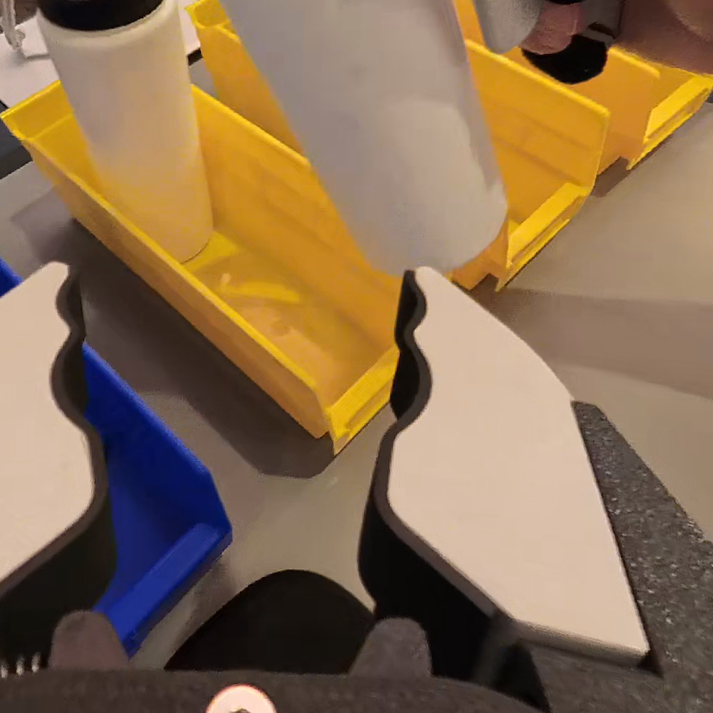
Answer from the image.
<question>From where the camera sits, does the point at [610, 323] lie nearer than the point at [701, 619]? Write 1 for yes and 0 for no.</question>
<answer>0</answer>
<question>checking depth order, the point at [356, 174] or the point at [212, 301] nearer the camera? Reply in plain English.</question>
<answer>I'd say the point at [356, 174].</answer>
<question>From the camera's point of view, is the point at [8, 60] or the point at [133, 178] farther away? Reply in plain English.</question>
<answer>The point at [8, 60], it's more distant.</answer>
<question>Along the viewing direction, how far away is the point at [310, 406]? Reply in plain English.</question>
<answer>Approximately 12.6 in.</answer>
